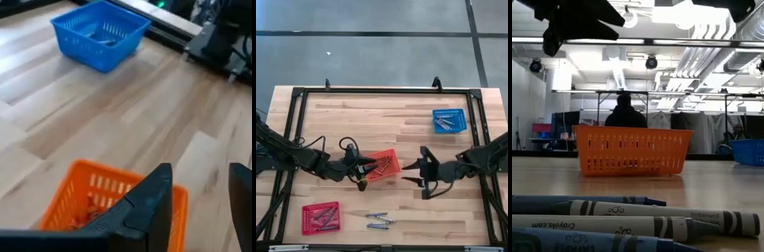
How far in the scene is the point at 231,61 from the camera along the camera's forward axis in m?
0.553

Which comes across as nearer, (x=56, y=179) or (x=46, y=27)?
(x=56, y=179)

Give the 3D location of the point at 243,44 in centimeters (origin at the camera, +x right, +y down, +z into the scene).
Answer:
(25.4, -17.6, 56.7)

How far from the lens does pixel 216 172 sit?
359 millimetres

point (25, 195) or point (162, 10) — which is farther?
point (162, 10)

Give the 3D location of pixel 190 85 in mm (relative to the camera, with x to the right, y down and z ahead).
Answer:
(120, -75, 502)

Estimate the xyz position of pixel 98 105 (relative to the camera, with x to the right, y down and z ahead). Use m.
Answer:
(-0.037, -0.031, 0.423)

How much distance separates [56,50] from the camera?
508 millimetres

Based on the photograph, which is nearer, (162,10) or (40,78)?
(40,78)

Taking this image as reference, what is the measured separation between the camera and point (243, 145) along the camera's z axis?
40.5 cm

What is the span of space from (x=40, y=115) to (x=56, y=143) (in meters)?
0.054

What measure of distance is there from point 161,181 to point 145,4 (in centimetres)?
72.8

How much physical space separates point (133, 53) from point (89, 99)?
0.171 metres

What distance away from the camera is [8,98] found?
40.1 cm

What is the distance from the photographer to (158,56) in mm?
557

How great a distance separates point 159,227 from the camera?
2.67 inches

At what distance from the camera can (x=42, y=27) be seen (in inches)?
21.86

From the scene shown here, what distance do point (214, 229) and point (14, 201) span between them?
0.692 feet

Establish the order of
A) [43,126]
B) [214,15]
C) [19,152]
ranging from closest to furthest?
[19,152]
[43,126]
[214,15]

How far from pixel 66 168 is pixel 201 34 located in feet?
1.428

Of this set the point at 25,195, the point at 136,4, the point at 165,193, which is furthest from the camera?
the point at 136,4

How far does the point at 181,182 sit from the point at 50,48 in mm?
329

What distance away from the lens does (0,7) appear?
1.794ft
